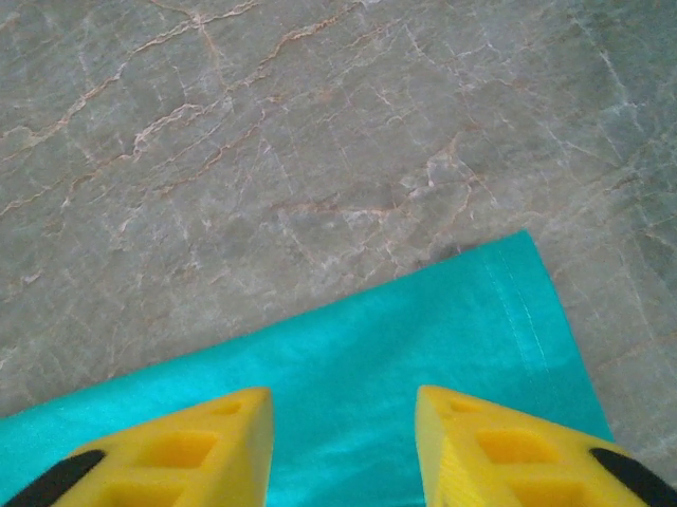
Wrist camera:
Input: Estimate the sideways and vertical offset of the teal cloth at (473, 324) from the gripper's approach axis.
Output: Move 4.9 cm right and 2.1 cm down.
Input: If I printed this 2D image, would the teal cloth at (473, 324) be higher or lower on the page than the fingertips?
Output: The teal cloth at (473, 324) is higher in the 2D image.
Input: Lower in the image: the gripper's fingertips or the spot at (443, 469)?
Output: The spot at (443, 469) is lower in the image.
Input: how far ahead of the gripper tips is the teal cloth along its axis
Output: 5.9 cm in the pointing direction.
